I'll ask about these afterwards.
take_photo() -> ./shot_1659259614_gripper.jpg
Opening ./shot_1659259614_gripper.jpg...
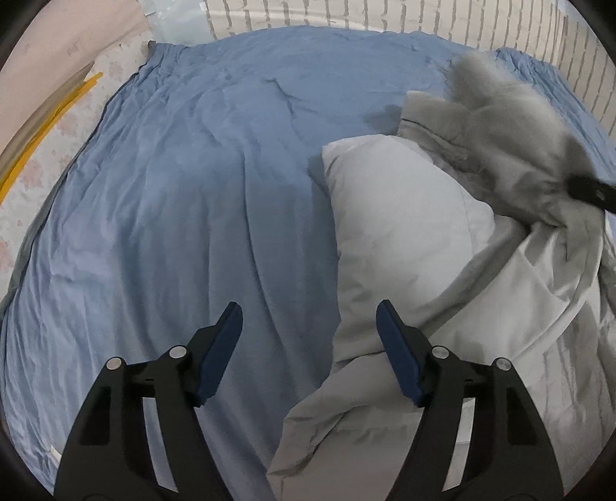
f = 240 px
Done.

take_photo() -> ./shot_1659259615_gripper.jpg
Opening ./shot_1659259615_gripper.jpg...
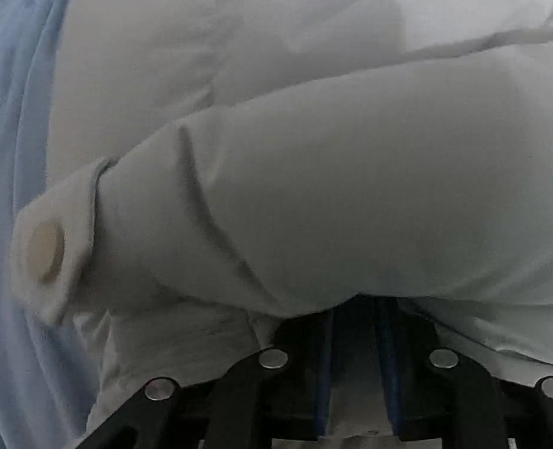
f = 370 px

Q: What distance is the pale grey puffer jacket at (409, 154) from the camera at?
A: 6.7cm
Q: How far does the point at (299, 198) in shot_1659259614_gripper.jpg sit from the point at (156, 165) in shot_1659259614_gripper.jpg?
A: 23.4cm
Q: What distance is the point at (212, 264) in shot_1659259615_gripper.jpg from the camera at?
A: 8.2cm
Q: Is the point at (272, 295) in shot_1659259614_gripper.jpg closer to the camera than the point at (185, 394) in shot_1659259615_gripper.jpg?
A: no
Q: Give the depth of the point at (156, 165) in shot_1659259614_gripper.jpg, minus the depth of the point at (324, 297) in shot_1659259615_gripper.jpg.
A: 20.2cm
